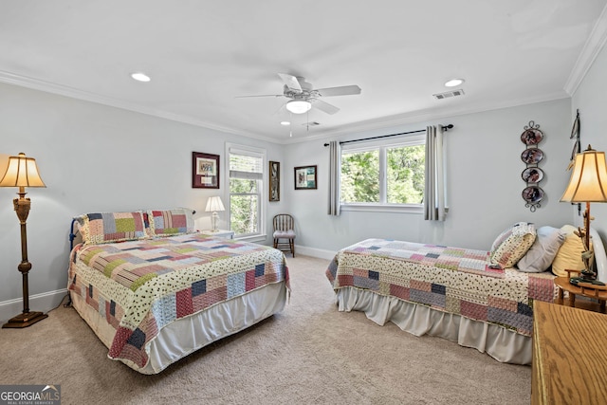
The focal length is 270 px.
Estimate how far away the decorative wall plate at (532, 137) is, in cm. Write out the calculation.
Opposite edges: (520, 137), (543, 137)
Physical size ≈ 29.1 cm
Apparent size = 543 - 520 = 23 px
Depth = focal length × physical size / apparent size = 270 × 29.1 / 23 = 341.6 cm
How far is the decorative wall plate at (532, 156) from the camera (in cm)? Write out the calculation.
Opposite edges: (520, 155), (544, 155)
Physical size ≈ 29.3 cm
Apparent size = 544 - 520 = 24 px
Depth = focal length × physical size / apparent size = 270 × 29.3 / 24 = 329.6 cm
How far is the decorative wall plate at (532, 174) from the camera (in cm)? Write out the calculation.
Opposite edges: (521, 175), (544, 175)
Physical size ≈ 28.7 cm
Apparent size = 544 - 521 = 23 px
Depth = focal length × physical size / apparent size = 270 × 28.7 / 23 = 336.9 cm
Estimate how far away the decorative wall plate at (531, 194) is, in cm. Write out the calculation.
Opposite edges: (521, 194), (544, 194)
Physical size ≈ 28.6 cm
Apparent size = 544 - 521 = 23 px
Depth = focal length × physical size / apparent size = 270 × 28.6 / 23 = 335.7 cm
